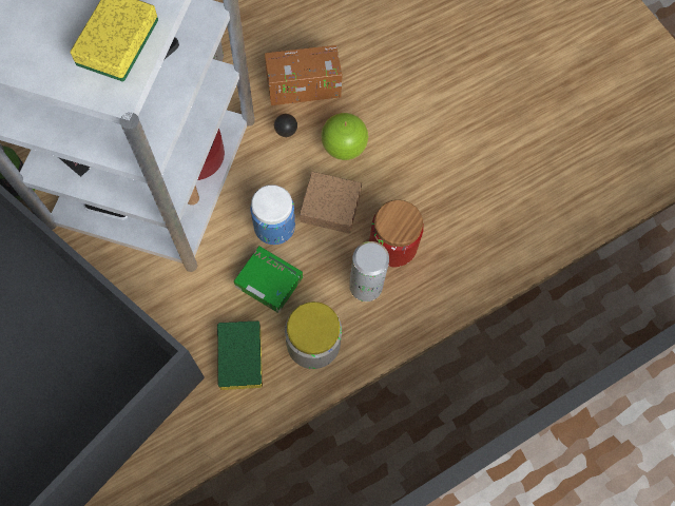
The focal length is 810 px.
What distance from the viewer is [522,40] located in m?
1.463

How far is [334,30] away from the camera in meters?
1.460

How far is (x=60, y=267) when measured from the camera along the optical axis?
1.283 m

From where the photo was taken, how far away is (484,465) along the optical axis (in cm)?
88.6

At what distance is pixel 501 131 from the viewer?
4.576 ft

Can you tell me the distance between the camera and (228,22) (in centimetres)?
110.9

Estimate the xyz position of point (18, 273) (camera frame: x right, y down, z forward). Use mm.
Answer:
(-497, 32, 1278)

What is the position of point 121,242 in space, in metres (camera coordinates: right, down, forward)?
(-0.341, -0.016, 1.290)

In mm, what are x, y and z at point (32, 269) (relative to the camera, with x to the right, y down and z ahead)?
(-477, 26, 1281)

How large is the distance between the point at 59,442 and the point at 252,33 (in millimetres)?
763

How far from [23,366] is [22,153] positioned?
363 millimetres

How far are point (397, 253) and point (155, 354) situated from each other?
15.71 inches

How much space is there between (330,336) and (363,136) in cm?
35.4

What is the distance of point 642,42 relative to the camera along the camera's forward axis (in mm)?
1469

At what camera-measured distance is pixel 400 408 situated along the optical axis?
186.2 centimetres

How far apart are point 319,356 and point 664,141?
2.402 feet

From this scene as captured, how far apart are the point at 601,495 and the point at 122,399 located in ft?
3.741

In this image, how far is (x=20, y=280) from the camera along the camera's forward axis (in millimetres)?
1274
